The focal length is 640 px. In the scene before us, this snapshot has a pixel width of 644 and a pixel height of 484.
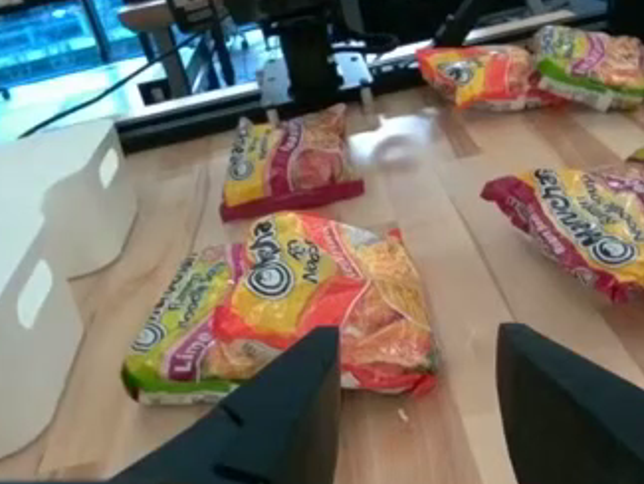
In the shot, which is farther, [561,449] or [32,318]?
[32,318]

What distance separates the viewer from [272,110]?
0.72 meters

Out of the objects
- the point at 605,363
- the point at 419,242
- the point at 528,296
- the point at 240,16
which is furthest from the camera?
the point at 240,16

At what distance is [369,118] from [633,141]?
0.28 m

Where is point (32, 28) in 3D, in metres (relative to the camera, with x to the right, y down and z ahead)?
(-1.775, -1.311, 4.027)

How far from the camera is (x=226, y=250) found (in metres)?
0.42

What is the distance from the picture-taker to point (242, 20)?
52.6cm

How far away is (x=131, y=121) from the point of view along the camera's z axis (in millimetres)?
786

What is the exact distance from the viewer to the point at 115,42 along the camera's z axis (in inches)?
162.63

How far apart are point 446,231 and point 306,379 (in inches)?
14.58

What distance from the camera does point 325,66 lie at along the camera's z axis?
0.71 m

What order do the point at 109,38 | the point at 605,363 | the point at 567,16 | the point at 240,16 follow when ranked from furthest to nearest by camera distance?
the point at 109,38 → the point at 567,16 → the point at 240,16 → the point at 605,363

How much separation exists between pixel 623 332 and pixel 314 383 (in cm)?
28.0

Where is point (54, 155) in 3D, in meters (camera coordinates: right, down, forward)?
(-0.234, -0.076, 0.576)

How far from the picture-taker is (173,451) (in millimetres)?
65

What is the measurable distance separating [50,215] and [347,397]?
27.3cm

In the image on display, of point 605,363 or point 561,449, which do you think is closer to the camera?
point 561,449

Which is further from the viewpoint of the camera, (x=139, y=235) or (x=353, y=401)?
(x=139, y=235)

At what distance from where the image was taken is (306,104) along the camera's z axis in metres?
0.71

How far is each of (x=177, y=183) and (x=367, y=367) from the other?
15.22 inches

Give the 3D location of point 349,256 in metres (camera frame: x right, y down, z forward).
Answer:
(0.016, 0.008, 0.358)

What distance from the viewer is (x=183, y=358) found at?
0.34m

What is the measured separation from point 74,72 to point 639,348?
14.381 feet
